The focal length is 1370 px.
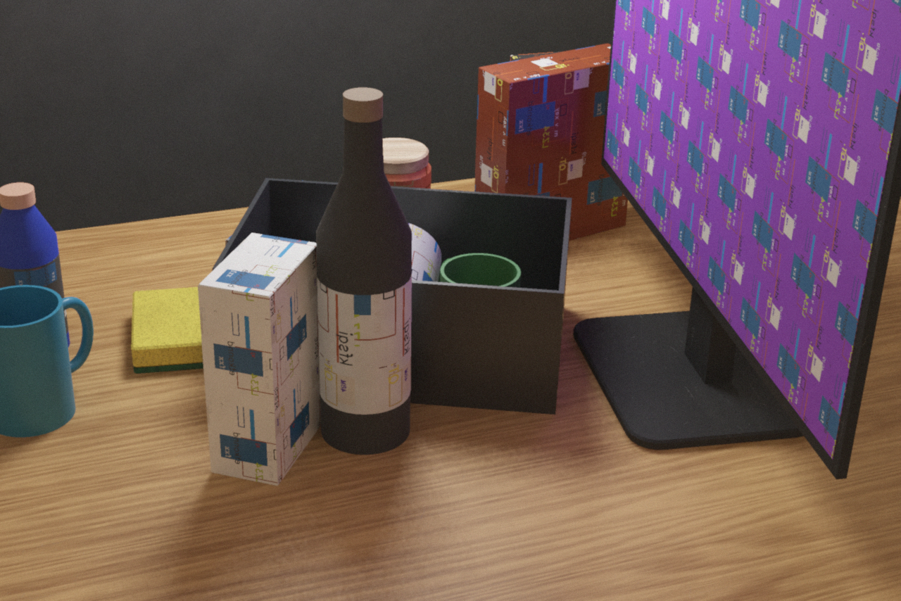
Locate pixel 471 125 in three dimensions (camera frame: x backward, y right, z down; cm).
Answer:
(-196.9, 3.0, -25.1)

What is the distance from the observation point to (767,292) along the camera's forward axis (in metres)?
1.06

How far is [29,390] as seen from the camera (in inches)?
44.59

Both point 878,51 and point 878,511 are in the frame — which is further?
point 878,511

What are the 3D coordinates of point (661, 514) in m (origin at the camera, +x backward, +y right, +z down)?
(-1.077, 0.166, 0.168)

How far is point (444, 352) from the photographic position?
3.884 feet

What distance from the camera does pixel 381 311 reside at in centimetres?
107.9

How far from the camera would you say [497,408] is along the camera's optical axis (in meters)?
1.20

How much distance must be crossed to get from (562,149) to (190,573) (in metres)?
0.65

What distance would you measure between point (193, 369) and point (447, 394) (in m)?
0.24

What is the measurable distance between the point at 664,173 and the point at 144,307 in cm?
50.4

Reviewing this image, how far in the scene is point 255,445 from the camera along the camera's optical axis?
42.74 inches

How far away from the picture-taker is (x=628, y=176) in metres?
1.38

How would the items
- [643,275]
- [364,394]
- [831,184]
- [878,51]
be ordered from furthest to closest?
[643,275] → [364,394] → [831,184] → [878,51]

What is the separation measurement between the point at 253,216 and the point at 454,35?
698 millimetres

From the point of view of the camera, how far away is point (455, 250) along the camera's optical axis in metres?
1.36

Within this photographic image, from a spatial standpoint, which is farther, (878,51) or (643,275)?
(643,275)
